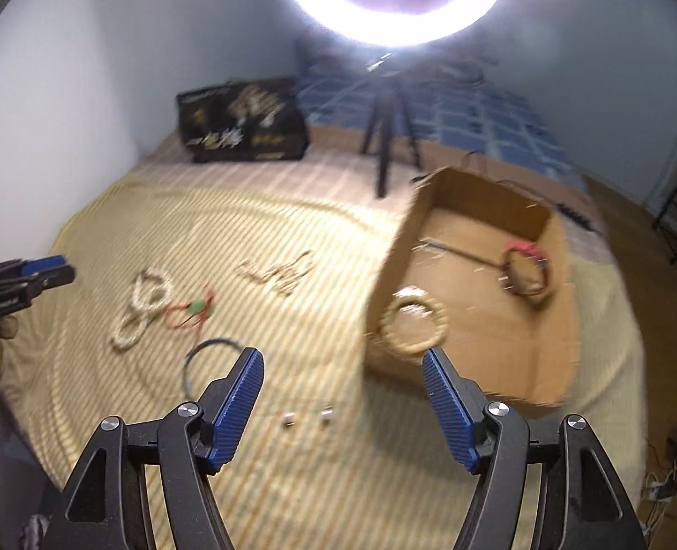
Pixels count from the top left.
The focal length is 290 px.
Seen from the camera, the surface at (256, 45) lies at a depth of 70.8 cm.
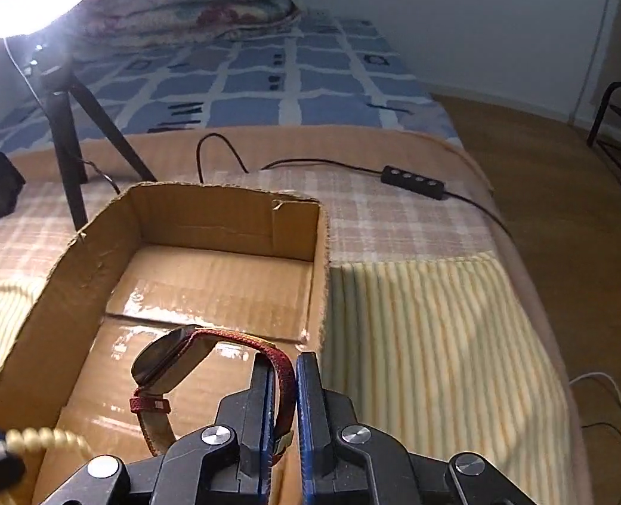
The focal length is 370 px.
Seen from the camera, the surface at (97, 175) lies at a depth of 39.5 cm.
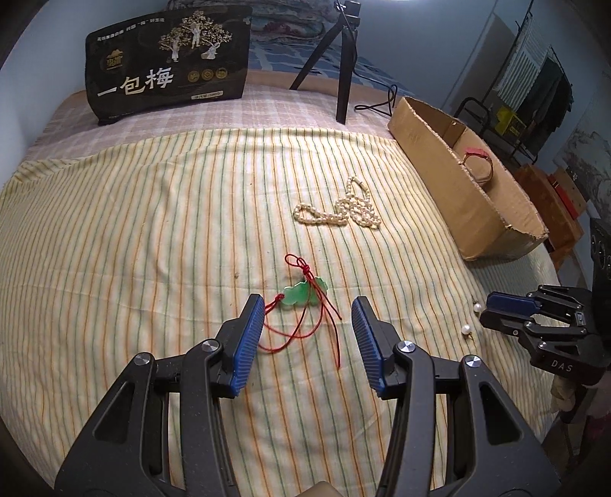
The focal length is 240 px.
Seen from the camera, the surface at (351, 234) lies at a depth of 18.7 cm.
